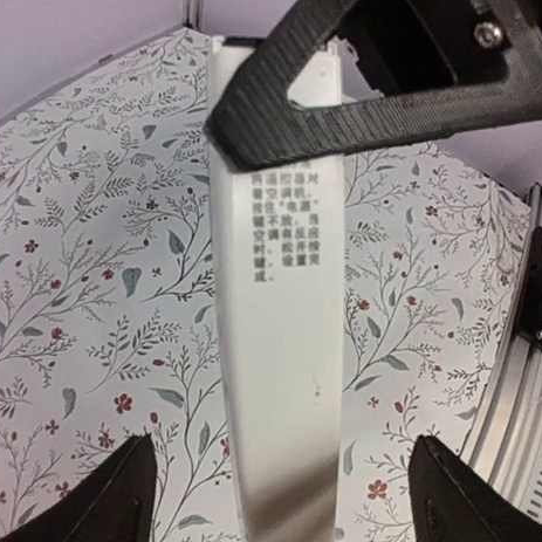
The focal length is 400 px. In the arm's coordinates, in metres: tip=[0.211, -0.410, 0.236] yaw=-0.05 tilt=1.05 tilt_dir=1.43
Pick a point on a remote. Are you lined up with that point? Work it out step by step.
Remote: at (280, 333)
Spot straight below the gripper: (283, 461)
Gap right in the picture ≈ -0.005 m
Gap up in the picture ≈ 0.027 m
Picture right, in the arm's axes = (cos(yaw), sin(yaw)) = (cos(-0.05), sin(-0.05)) = (0.999, -0.050)
Picture up, in the arm's axes = (-sin(yaw), cos(yaw)) = (0.050, 0.999)
Move = gap right * picture right + gap up * picture up = -0.005 * (0.999, -0.050) + 0.027 * (0.050, 0.999) = (-0.004, 0.027) m
Target = tip + move = (0.211, -0.410) + (-0.004, 0.027) = (0.207, -0.383) m
Length of the move = sqrt((-0.004)^2 + 0.027^2) = 0.027 m
Lined up (within 0.02 m)? 0.027 >= 0.02, so no
